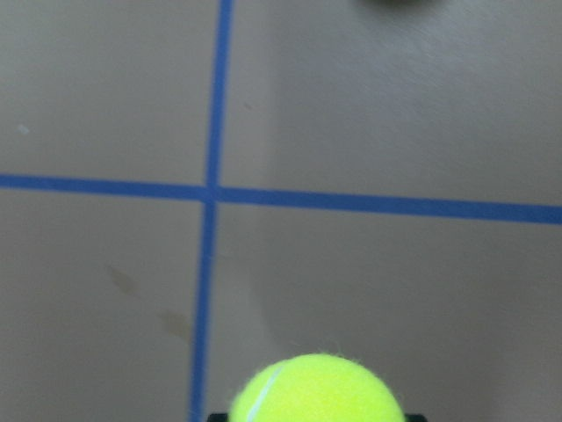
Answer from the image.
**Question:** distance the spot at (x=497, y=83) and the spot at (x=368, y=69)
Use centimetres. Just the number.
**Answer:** 7.4

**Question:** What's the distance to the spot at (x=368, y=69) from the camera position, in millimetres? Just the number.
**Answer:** 247

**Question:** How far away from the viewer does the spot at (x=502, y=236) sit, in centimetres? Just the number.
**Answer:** 22.6

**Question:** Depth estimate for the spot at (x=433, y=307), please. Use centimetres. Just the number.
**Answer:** 23.0

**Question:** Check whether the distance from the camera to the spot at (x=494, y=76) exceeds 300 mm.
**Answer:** No

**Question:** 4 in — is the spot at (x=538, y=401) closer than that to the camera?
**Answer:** No

